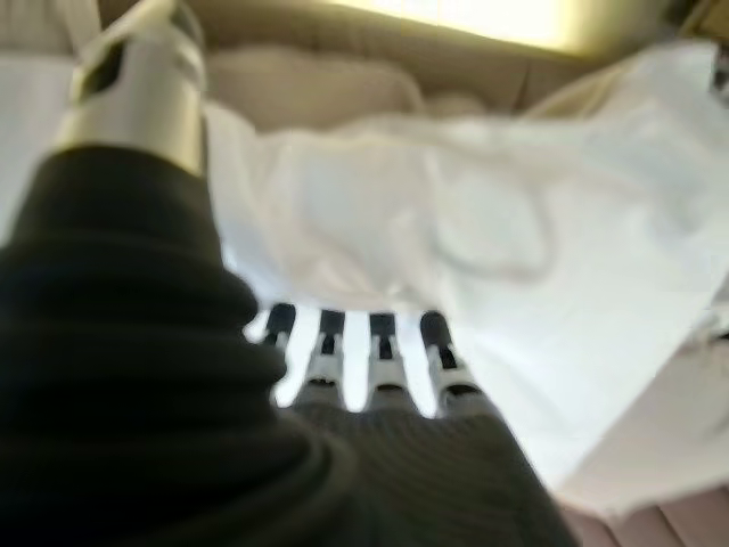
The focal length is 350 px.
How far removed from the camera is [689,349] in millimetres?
507

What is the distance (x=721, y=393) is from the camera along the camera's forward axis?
0.514 metres

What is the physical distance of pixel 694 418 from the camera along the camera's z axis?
523mm

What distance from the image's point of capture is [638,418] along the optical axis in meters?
0.535

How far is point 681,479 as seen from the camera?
593 mm
